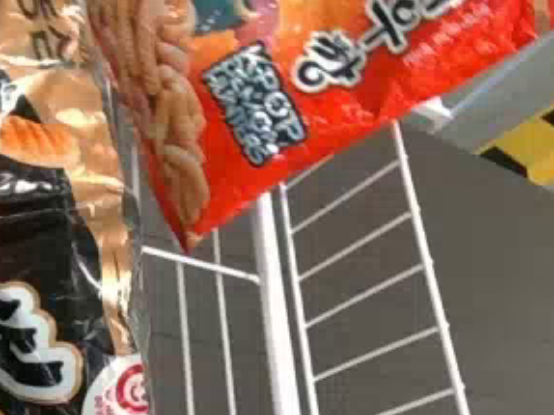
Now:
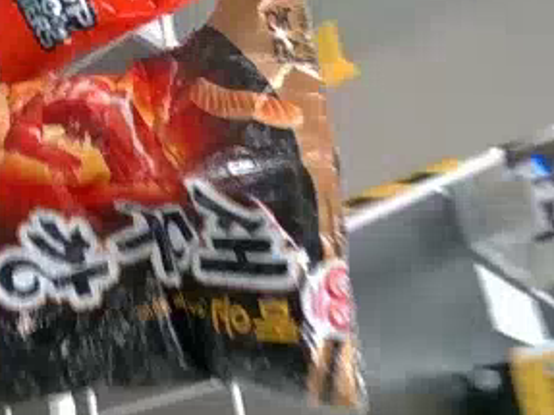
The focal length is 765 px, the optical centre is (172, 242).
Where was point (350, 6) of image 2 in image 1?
out of view
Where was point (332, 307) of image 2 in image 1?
moved
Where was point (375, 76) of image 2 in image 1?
out of view
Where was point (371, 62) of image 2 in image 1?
out of view
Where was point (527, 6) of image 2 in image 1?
out of view
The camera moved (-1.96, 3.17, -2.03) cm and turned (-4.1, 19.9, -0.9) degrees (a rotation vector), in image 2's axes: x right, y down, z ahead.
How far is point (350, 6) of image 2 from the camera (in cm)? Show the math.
Same point in image 1: out of view, so can't triangulate
Depth by eye: about 150.2 cm
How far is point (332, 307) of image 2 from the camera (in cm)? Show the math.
Same point in image 1: it moved, so can't triangulate
Depth by eye: about 24.9 cm
